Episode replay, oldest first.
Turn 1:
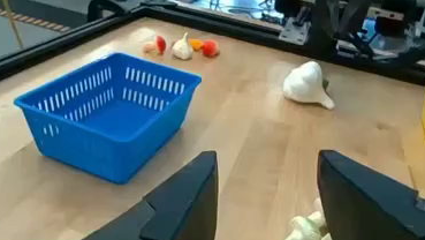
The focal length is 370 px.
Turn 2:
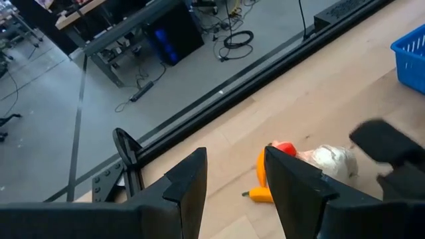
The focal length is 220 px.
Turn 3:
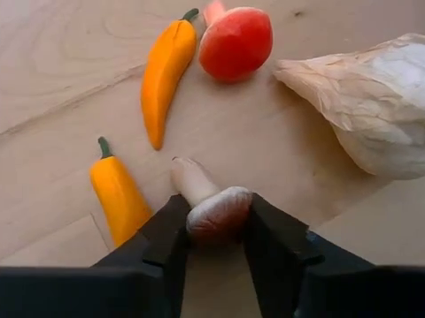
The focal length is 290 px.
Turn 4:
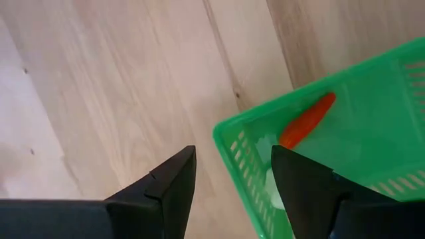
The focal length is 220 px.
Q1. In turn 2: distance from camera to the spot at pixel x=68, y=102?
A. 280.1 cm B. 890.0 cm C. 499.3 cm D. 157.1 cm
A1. A

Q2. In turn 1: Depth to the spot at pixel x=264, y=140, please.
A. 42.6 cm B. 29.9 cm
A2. A

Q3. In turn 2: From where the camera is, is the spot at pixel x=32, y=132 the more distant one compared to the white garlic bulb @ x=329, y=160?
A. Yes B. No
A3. A

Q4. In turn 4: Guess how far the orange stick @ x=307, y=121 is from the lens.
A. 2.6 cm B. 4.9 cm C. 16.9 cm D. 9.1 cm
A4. C

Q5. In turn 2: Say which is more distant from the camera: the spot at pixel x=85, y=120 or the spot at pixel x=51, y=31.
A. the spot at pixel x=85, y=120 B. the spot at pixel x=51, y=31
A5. B

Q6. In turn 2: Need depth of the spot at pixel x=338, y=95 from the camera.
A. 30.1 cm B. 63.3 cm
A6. A

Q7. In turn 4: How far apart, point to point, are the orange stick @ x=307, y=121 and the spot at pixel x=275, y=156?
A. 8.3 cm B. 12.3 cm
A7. A

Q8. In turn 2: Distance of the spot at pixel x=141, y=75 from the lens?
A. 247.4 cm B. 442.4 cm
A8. A

